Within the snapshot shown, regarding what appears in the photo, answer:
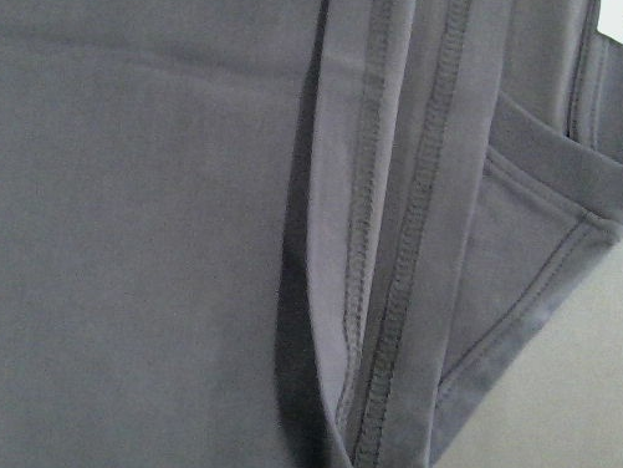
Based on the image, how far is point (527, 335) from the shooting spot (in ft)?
0.612

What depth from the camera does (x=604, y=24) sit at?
19.8 centimetres

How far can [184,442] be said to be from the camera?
0.561 ft

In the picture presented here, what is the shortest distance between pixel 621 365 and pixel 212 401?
0.134m

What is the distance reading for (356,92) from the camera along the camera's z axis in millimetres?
185

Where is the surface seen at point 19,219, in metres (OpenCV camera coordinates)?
(-0.086, -0.004, 0.168)

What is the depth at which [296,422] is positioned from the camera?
17.5 centimetres

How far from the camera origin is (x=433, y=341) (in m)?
0.182

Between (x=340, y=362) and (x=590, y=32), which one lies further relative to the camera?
(x=590, y=32)

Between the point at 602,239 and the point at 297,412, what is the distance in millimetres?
115

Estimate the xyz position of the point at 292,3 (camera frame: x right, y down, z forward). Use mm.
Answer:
(-6, -72, 183)

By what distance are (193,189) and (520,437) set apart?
0.130 meters

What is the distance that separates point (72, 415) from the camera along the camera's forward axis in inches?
6.57

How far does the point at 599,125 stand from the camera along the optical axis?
196mm

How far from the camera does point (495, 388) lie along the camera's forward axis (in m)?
0.184

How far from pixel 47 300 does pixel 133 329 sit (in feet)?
0.086

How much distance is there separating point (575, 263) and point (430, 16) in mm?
94

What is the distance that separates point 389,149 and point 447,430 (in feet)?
0.297

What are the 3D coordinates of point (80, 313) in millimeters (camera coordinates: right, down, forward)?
(-69, 23, 169)

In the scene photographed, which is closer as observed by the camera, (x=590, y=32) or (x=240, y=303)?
(x=240, y=303)
